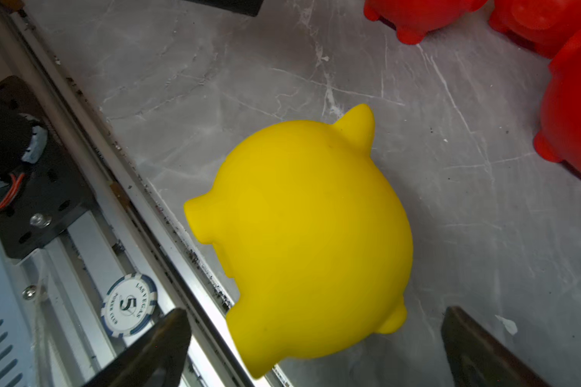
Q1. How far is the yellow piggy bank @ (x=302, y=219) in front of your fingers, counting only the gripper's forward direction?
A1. 0.9 inches

